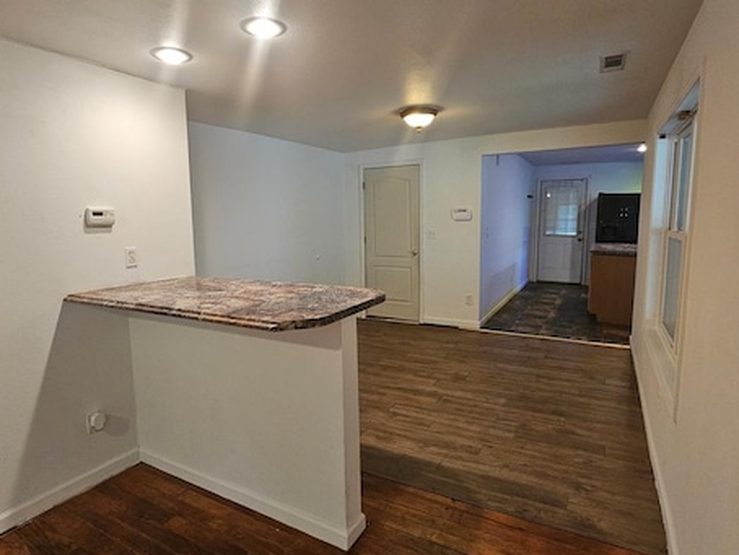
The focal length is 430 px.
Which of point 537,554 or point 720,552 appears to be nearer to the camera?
point 720,552

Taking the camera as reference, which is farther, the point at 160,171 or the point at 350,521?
the point at 160,171

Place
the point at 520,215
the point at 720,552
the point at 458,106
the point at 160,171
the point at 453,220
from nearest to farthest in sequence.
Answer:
the point at 720,552
the point at 160,171
the point at 458,106
the point at 453,220
the point at 520,215

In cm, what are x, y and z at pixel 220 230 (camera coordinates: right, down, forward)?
(-137, -44, 389)

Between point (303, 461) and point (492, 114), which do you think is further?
point (492, 114)

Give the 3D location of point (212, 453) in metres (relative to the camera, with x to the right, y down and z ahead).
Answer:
(-0.82, 0.91, 2.24)

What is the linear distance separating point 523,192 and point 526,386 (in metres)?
4.68

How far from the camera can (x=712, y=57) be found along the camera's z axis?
1.53m

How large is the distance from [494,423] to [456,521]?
39.2 inches

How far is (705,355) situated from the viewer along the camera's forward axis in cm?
145

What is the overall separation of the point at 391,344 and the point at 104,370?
9.49ft

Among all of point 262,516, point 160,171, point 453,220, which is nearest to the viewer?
point 262,516

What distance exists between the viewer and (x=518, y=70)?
2.48 metres

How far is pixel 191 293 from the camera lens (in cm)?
209

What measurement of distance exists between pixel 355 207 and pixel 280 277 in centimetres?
159

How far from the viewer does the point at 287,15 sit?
172 cm

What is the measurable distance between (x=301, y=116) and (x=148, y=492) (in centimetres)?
284

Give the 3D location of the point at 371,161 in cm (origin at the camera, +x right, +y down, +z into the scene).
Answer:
(2, -150, 547)

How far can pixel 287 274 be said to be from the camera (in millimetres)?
4775

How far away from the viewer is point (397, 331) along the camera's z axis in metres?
5.20

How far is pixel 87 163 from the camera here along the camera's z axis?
2169 millimetres

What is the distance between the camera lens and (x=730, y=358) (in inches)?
47.4

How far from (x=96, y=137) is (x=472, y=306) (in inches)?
162
